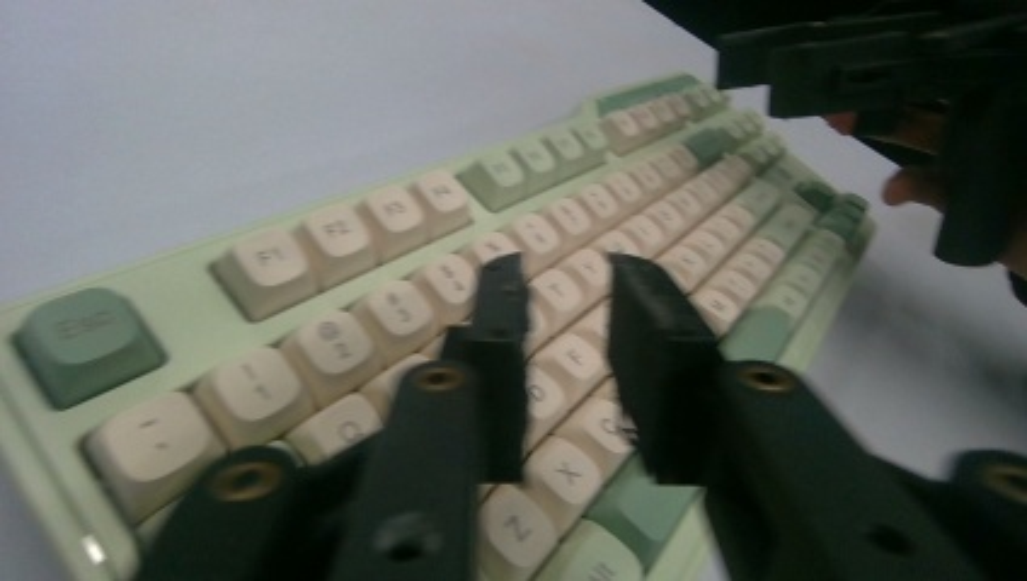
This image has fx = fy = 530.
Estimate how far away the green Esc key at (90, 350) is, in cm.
10.0
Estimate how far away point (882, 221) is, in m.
0.37
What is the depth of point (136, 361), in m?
0.10
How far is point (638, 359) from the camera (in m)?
0.09
